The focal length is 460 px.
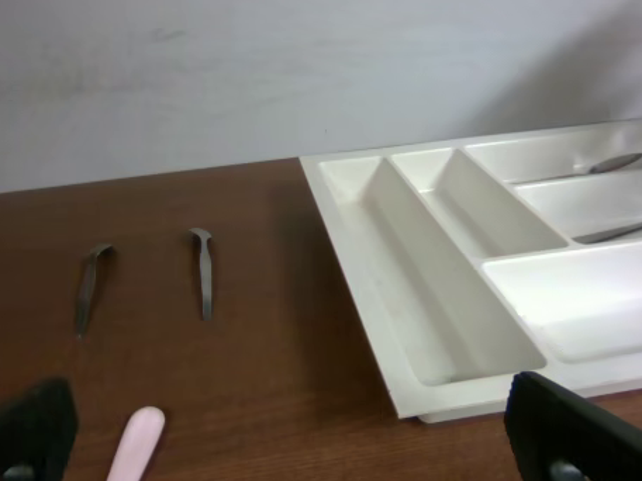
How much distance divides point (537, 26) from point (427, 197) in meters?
0.296

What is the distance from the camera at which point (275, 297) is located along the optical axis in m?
0.379

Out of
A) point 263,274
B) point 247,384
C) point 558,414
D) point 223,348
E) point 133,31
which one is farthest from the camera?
point 133,31

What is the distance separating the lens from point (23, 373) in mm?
315

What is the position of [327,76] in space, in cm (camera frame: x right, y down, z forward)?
(0.7, -20.8, 57.9)

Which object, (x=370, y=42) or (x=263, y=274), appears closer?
(x=263, y=274)

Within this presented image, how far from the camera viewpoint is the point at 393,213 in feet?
1.527

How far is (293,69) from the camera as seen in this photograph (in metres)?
0.566

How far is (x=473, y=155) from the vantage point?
51.9cm

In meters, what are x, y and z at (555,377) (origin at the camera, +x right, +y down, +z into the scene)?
(0.124, 0.073, 0.250)

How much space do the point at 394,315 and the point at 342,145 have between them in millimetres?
328

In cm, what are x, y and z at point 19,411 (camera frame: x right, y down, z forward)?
(-5.2, 2.9, 7.5)

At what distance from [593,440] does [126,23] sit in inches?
22.68

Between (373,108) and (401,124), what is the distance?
47 millimetres

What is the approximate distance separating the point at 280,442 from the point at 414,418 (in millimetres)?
82

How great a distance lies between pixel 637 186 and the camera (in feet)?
1.481

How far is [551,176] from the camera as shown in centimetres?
54.6

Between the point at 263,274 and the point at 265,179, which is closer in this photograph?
the point at 263,274

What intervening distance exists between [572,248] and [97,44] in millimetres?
523

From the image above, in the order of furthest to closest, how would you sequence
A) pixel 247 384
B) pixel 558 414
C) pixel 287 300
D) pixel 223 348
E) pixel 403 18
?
1. pixel 403 18
2. pixel 287 300
3. pixel 223 348
4. pixel 247 384
5. pixel 558 414

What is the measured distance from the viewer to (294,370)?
0.314m

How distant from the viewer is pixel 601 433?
71 millimetres
